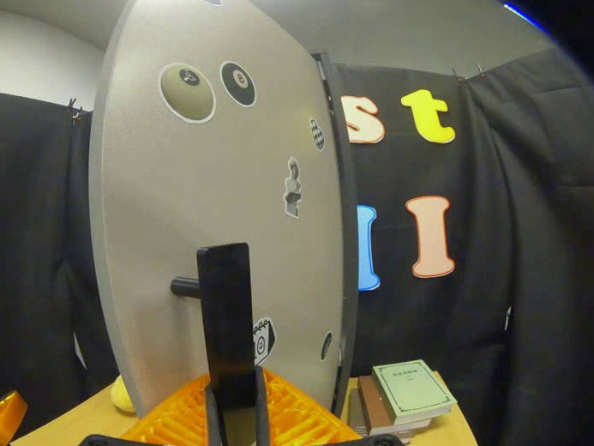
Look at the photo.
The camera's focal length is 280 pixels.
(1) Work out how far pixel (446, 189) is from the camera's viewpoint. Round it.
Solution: Pixel (446, 189) sits about 0.80 m away.
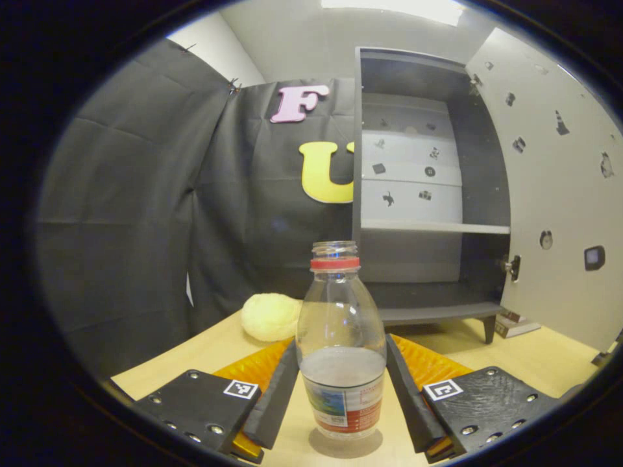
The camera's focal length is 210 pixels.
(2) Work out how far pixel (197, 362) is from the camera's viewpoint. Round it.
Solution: Pixel (197, 362) sits about 0.34 m away.
